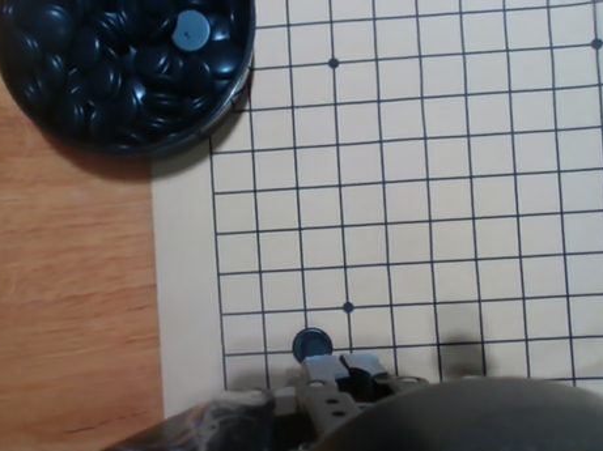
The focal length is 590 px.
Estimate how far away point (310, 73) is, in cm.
32.9
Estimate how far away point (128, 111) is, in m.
0.297
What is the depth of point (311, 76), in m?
0.329
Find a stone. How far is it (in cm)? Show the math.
Pixel: (310, 345)
Opposite edges: (292, 348), (330, 338)
Size in pixels = sqrt((330 - 292)^2 + (348 - 338)^2) = 39 px
Actual size: about 2.2 cm
Depth = focal length * actual size / size in pixels = 590 * 2.2 / 39 = 33.3 cm
